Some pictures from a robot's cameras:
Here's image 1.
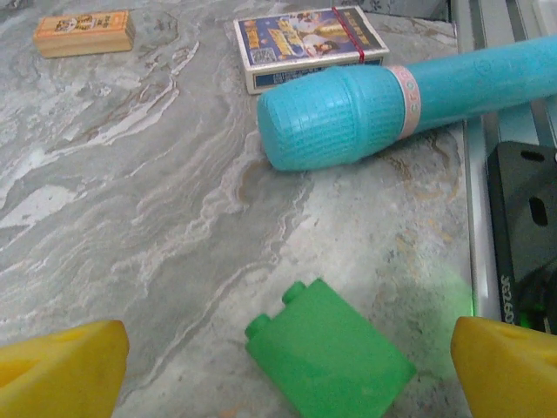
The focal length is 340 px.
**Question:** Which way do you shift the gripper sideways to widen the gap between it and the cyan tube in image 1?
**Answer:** Left

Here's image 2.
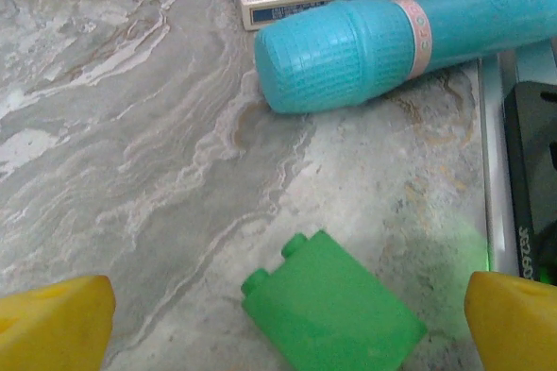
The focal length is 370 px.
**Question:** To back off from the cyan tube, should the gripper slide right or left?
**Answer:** Left

